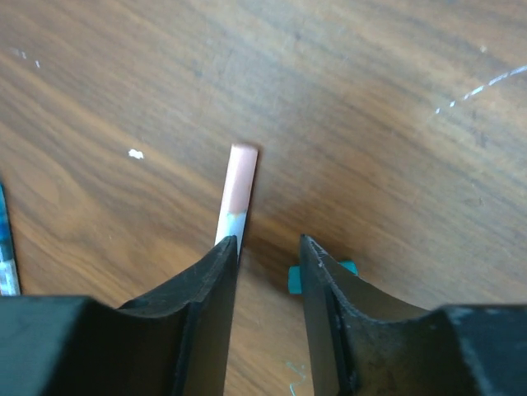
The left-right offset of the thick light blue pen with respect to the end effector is 170 mm left.
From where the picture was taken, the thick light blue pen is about 211 mm away.
